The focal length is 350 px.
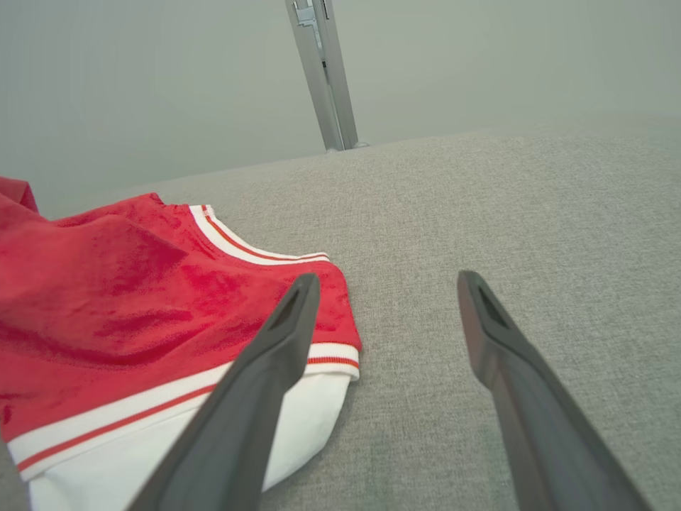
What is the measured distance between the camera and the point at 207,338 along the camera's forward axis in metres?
0.188

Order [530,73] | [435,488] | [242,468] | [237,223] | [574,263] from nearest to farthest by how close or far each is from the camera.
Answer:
[242,468] < [435,488] < [574,263] < [237,223] < [530,73]

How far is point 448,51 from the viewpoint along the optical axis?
24.63 inches

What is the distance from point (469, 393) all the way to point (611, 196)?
0.650 feet

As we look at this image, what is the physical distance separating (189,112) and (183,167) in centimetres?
12.0

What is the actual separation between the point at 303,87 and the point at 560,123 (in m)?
0.486

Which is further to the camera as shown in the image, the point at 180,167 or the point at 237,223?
the point at 180,167

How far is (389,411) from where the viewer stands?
0.531 feet

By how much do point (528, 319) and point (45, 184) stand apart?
96.8 centimetres

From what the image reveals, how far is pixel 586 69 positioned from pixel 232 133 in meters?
0.719

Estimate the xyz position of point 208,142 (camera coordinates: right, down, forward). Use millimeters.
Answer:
(-271, -233, 744)

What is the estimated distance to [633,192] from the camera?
241 millimetres

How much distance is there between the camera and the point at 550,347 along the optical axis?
16.5 centimetres

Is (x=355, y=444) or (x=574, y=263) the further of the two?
(x=574, y=263)

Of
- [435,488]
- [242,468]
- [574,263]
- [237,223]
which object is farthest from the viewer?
[237,223]

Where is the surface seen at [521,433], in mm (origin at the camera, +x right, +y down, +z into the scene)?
(34, 34, 63)

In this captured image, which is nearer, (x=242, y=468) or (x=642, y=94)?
(x=242, y=468)

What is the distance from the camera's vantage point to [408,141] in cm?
38.6

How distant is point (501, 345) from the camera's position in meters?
0.078

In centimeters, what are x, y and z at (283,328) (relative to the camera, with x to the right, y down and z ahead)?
(-1.4, 1.8, 8.7)

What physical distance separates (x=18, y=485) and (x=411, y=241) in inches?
9.91

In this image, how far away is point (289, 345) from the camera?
0.085 metres

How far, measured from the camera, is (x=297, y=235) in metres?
0.279
